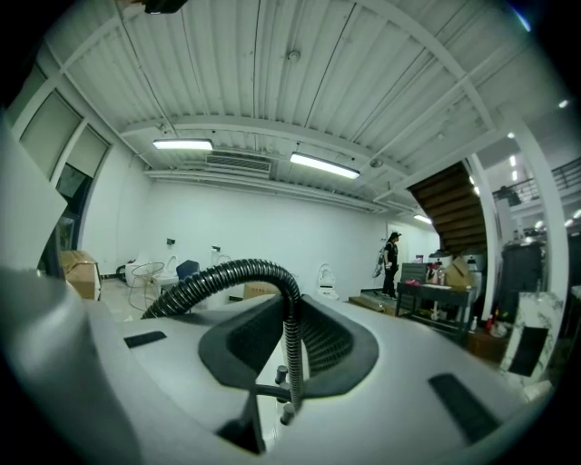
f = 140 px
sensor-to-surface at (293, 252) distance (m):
2.97
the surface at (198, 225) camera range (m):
2.67
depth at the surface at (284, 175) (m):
2.97
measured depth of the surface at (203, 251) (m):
2.61
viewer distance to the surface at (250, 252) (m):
2.80
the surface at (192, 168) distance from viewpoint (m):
2.42
